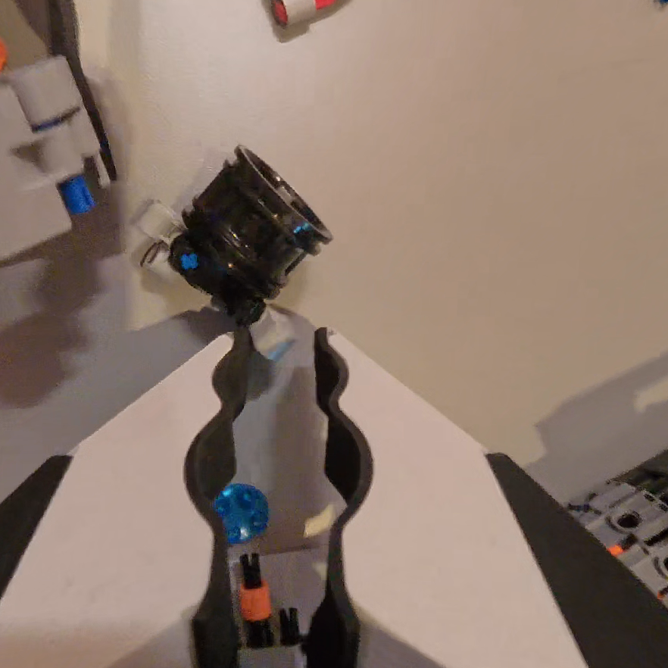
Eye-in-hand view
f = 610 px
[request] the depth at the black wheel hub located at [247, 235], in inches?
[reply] about 5 inches
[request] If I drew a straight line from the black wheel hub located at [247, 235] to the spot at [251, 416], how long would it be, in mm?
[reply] about 52 millimetres
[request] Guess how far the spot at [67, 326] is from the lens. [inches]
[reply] about 6 inches
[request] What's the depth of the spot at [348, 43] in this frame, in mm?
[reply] about 174 millimetres
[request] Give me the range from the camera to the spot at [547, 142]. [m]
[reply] about 0.19 metres
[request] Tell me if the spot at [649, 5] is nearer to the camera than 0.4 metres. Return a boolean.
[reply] true
